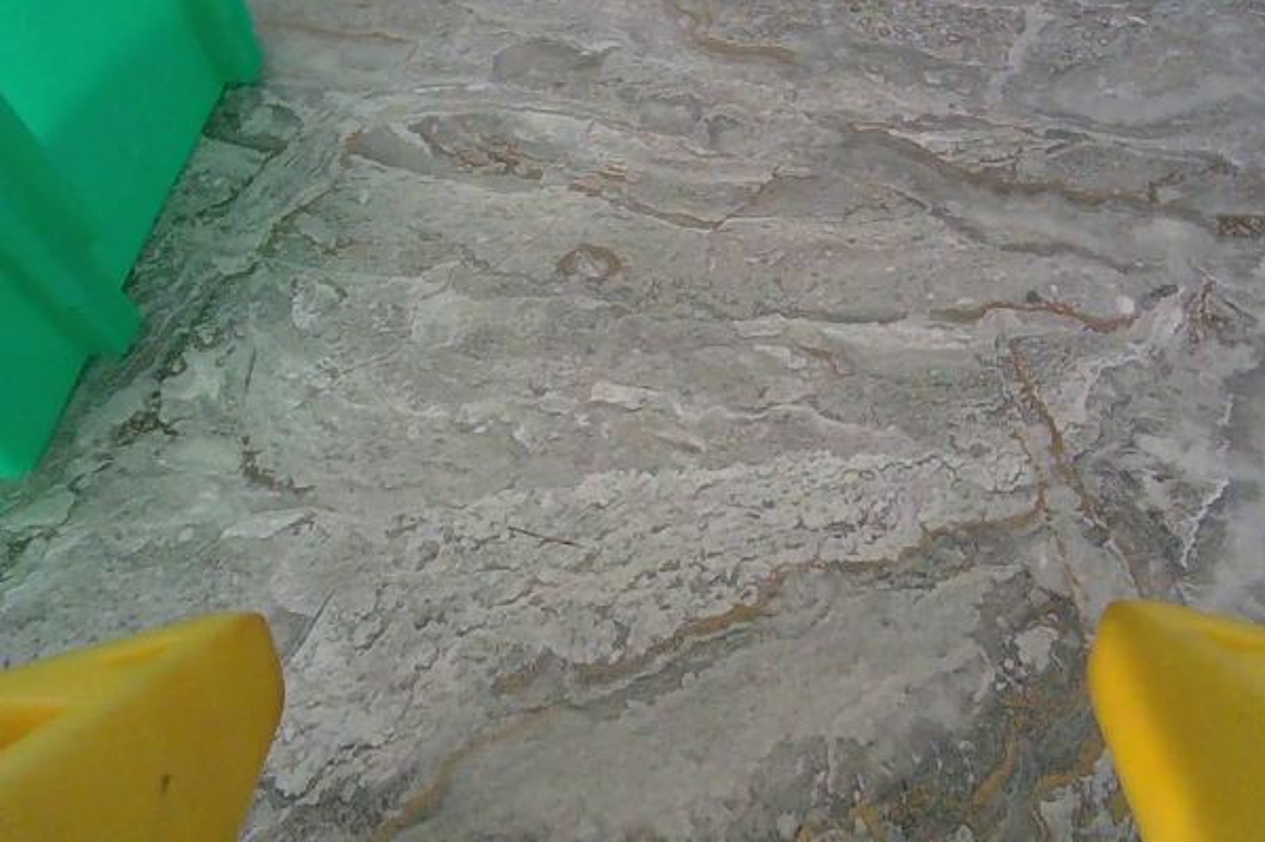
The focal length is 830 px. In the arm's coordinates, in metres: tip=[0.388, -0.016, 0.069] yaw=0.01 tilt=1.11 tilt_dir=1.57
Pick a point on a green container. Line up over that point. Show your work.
Green container: at (123, 17)
Going straight down, the gripper lands at: (682, 748)
Gap right in the picture ≈ -0.118 m
Gap up in the picture ≈ 0.133 m
Picture right, in the arm's axes = (cos(yaw), sin(yaw)) = (cos(0.01), sin(0.01)) = (1.000, 0.010)
Picture up, in the arm's axes = (-sin(yaw), cos(yaw)) = (-0.010, 1.000)
Move = gap right × picture right + gap up × picture up = -0.118 × (1.000, 0.010) + 0.133 × (-0.010, 1.000) = (-0.119, 0.132) m
New position = tip + move = (0.388, -0.016) + (-0.119, 0.132) = (0.269, 0.116) m
Length of the move = √((-0.119)² + 0.132²) = 0.178 m
Lined up before the move (within 0.02 m)? 0.178 ≥ 0.02, so no
